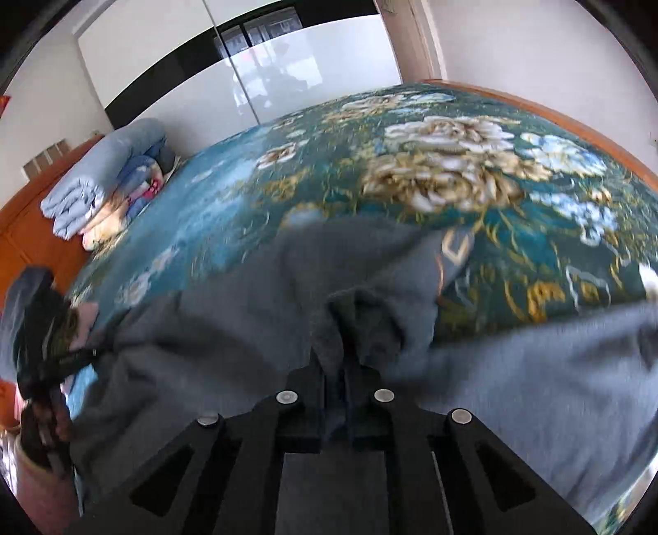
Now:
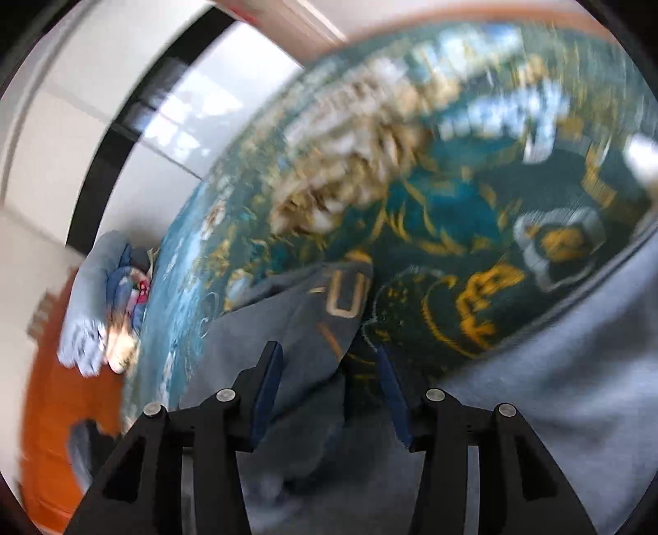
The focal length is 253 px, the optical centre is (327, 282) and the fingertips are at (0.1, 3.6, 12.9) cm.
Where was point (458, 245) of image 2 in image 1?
[532, 263]
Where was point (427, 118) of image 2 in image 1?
[522, 184]
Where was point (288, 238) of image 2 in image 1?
[384, 200]
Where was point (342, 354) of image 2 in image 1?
[441, 290]
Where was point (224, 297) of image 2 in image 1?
[282, 219]
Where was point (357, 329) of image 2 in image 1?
[453, 279]
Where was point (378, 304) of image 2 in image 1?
[472, 272]
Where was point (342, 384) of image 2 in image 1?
[435, 310]
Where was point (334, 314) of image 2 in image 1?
[446, 253]
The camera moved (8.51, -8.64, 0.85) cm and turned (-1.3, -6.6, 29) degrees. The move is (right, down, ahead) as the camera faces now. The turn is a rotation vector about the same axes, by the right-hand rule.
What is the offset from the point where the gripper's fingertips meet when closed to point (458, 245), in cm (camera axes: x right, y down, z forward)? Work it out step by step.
Same point in image 1: (532, 263)
Lens distortion: too large to triangulate
Depth ≈ 13.7 cm
Right of the camera ≈ 7.9 cm
Down from the camera ≈ -2.3 cm
From the fingertips = (right, down, depth) - fingertips = (7.9, -2.3, 13.7) - (0.1, 3.6, 12.9) = (7.8, -5.9, 0.8) cm
Would the fingertips close on that exact spot? no
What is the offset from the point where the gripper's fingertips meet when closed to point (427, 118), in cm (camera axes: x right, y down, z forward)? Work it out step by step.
Same point in image 1: (522, 184)
Lens distortion: too large to triangulate
Depth ≈ 20.1 cm
Right of the camera ≈ 10.0 cm
Down from the camera ≈ -16.5 cm
From the fingertips = (right, down, depth) - fingertips = (10.0, -16.5, 20.1) - (0.1, 3.6, 12.9) = (9.9, -20.1, 7.2) cm
Would the fingertips close on that exact spot? no
